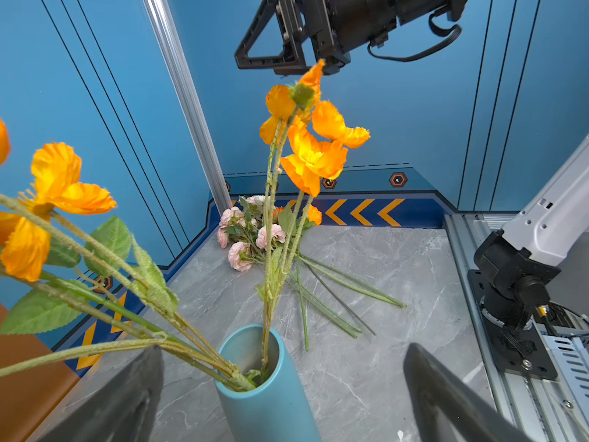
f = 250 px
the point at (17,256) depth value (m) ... 0.13
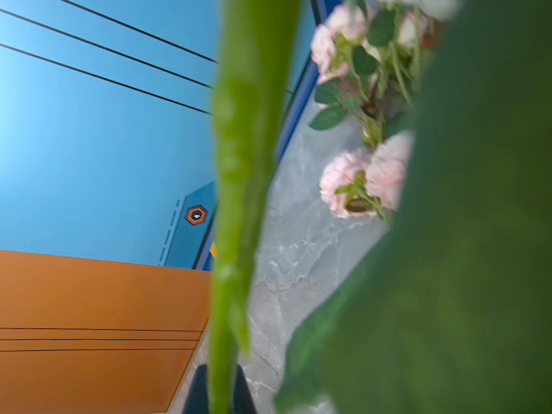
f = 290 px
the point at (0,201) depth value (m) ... 0.39
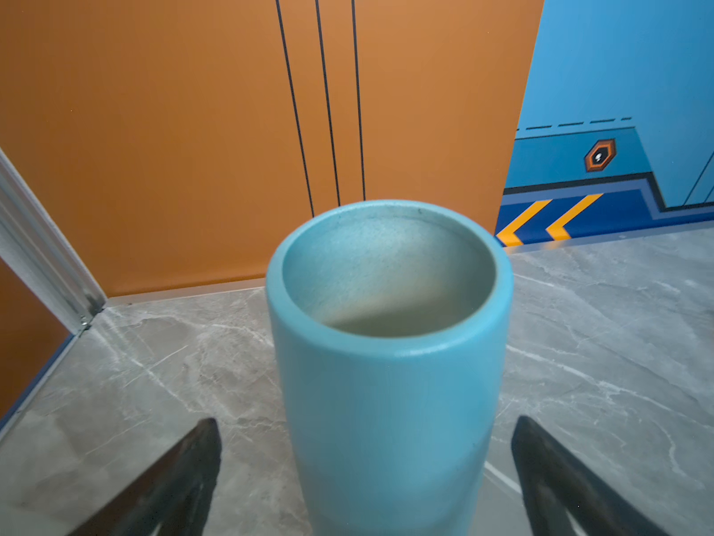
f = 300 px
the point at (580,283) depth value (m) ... 0.38
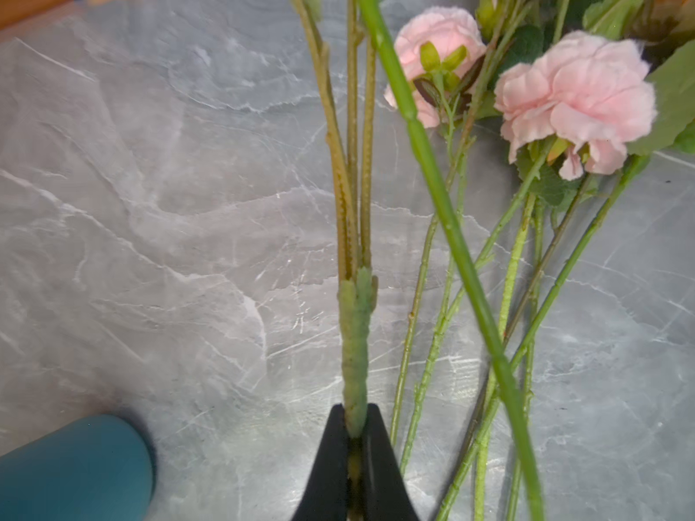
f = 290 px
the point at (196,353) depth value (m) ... 0.26
